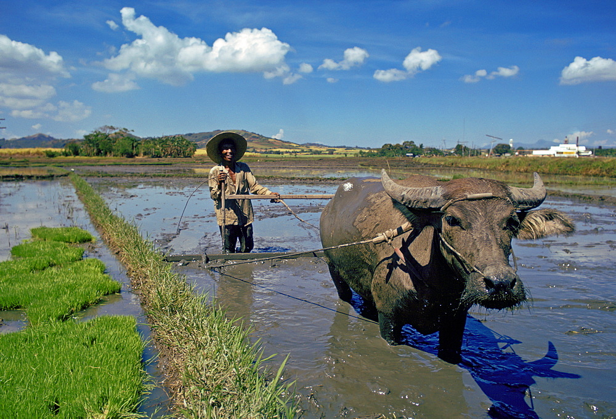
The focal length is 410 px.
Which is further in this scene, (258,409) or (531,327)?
(531,327)

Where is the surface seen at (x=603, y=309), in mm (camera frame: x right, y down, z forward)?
(3275, 1113, 4523)

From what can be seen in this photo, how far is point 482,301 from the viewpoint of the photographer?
2086mm

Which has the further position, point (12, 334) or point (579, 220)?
point (579, 220)

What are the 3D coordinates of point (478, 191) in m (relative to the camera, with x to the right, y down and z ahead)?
(0.95, -0.10, 2.26)

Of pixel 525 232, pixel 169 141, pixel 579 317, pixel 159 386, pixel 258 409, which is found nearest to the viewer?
pixel 258 409

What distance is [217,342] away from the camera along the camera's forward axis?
2842 millimetres

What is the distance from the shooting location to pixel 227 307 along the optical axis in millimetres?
4266

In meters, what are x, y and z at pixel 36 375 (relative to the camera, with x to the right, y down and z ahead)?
(-1.87, 1.14, 2.80)

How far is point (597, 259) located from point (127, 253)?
731cm

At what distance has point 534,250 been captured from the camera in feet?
24.4

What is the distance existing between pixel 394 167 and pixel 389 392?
2517 cm

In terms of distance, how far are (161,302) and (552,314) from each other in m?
4.09

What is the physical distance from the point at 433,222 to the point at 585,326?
282 cm

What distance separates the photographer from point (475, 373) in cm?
319

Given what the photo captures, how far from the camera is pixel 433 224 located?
2.49m

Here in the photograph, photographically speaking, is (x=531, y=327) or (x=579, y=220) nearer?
(x=531, y=327)

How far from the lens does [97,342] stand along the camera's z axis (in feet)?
11.0

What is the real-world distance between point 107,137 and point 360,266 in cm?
5570

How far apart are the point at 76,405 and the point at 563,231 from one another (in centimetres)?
313

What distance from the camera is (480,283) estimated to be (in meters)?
2.06

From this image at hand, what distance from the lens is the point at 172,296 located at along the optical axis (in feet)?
12.7

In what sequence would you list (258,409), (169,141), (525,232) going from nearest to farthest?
1. (258,409)
2. (525,232)
3. (169,141)
